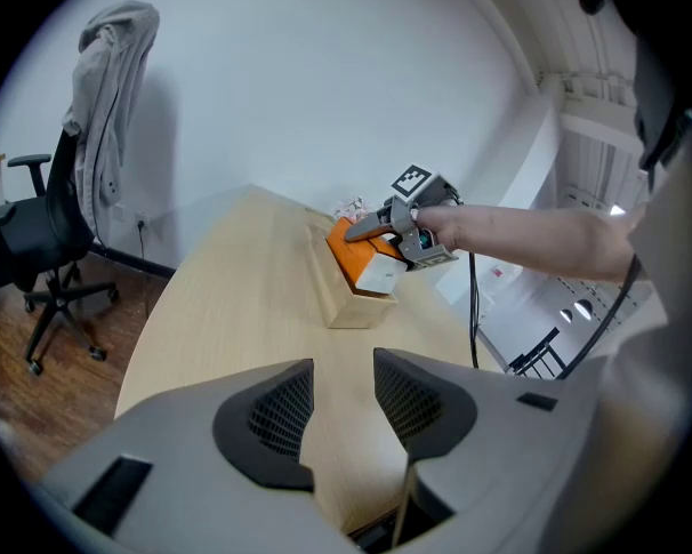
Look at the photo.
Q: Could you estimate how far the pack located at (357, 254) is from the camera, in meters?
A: 0.283 meters
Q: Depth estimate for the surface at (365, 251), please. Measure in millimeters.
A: 272 millimeters
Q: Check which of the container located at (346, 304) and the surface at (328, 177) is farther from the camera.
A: the surface at (328, 177)
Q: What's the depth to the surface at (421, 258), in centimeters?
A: 23.0 centimeters
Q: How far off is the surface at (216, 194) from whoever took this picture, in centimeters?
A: 62.3 centimeters
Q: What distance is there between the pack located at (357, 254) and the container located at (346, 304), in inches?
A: 3.5 inches
